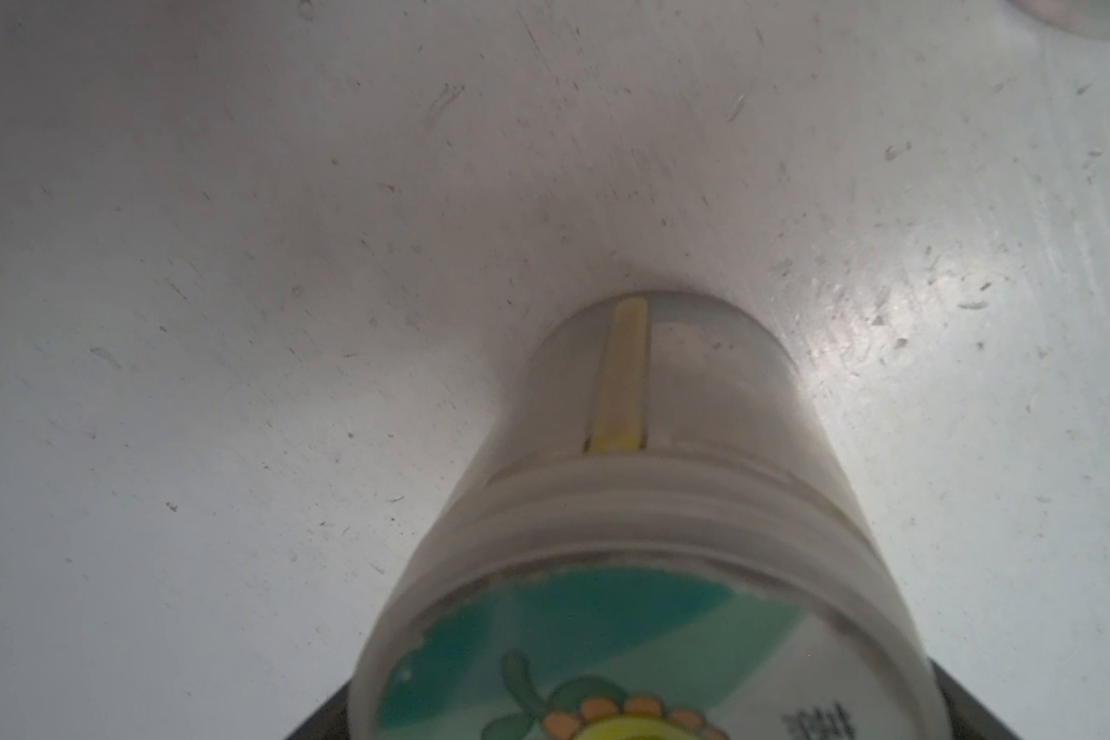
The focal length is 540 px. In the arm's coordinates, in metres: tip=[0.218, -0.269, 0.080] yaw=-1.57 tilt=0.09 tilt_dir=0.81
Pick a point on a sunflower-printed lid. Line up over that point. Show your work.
Sunflower-printed lid: at (608, 687)
Going straight down, the gripper lands at: (635, 467)
Error right in the image ≈ -0.001 m
Error up in the image ≈ 0.026 m (measured parallel to the ground, though from here the point appears below the landing spot)
Image right, in the arm's axes = (cos(yaw), sin(yaw)) = (cos(-1.57), sin(-1.57)) = (0.001, -1.000)
Image up, in the arm's axes = (-sin(yaw), cos(yaw)) = (1.000, 0.001)
Move = error right × image right + error up × image up = -0.001 × (0.001, -1.000) + 0.026 × (1.000, 0.001) = (0.026, 0.001) m
Goal = tip + move = (0.218, -0.269) + (0.026, 0.001) = (0.244, -0.268) m
Length of the move = √(0.026² + 0.001²) = 0.026 m
Lined up already (within 0.02 m)? 0.026 ≥ 0.02, so no
